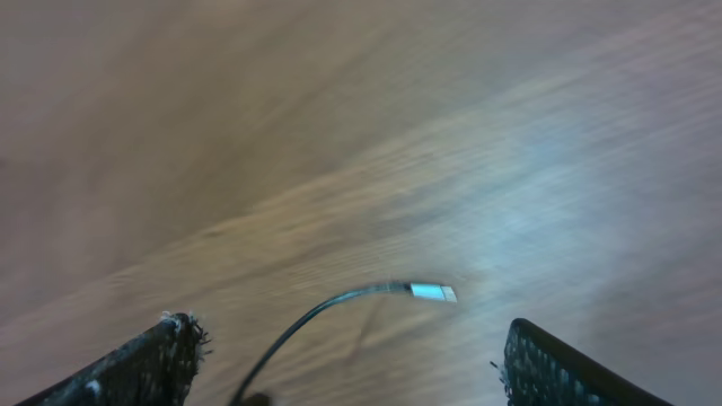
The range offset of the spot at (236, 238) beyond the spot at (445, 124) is 108 mm.
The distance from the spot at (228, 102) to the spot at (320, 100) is 152 mm.
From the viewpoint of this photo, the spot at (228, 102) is 486 mm away.
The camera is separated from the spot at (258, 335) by 409 mm.
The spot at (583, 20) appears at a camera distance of 292 mm.
